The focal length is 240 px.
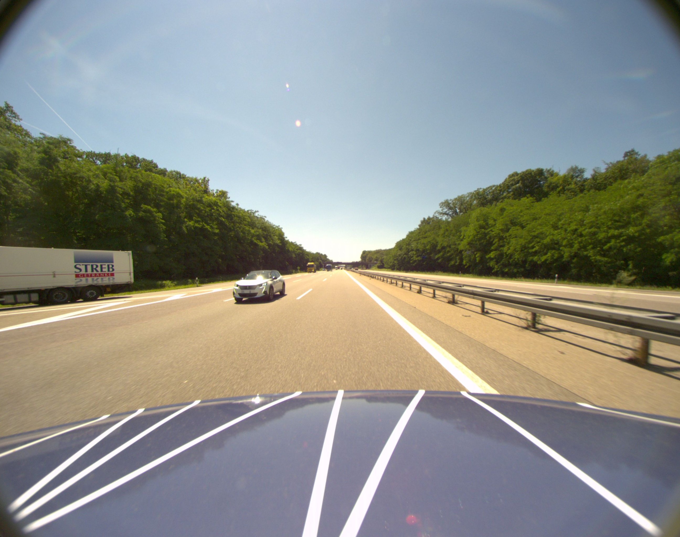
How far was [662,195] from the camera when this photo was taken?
23.1m

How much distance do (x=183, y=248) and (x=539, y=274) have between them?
5375cm

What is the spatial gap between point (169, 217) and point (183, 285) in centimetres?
1295

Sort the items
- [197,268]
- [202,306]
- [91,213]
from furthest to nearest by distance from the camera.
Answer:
[197,268] > [91,213] > [202,306]

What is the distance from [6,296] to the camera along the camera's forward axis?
12.7 meters

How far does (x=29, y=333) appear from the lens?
23.4 ft

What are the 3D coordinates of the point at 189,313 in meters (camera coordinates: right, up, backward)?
(-6.04, -1.70, -9.51)

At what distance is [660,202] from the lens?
905 inches

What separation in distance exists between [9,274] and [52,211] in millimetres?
16254

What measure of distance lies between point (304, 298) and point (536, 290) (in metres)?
16.2

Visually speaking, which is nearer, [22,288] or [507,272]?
[22,288]

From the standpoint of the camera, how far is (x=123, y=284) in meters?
17.1

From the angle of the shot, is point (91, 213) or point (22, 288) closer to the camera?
point (22, 288)

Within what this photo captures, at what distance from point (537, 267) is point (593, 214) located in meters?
13.2

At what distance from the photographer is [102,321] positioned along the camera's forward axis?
8.68m

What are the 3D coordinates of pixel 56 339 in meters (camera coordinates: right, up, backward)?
(-7.56, -1.82, -6.33)

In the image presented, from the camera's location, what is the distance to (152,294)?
19.5 metres

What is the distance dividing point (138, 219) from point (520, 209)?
5680cm

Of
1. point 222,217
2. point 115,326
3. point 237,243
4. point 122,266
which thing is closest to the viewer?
point 115,326

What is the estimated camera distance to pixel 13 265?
12604 mm

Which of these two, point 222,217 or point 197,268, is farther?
point 222,217

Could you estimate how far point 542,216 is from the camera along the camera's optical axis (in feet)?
125

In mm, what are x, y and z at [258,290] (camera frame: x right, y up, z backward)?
(-3893, -928, -11243)
